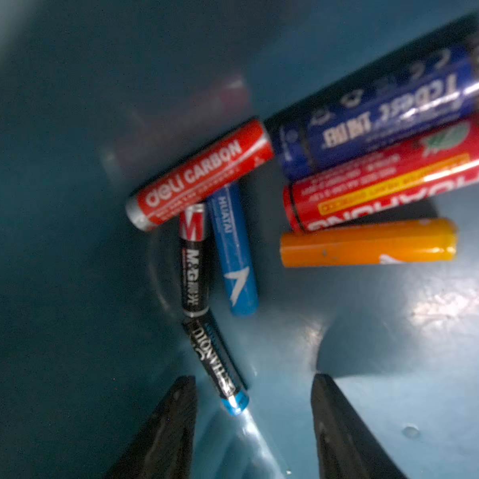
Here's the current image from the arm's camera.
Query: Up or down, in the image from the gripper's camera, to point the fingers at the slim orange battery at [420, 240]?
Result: up
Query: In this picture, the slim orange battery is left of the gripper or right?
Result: right
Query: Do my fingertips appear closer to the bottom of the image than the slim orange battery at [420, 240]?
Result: yes
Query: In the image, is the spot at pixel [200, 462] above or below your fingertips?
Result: below
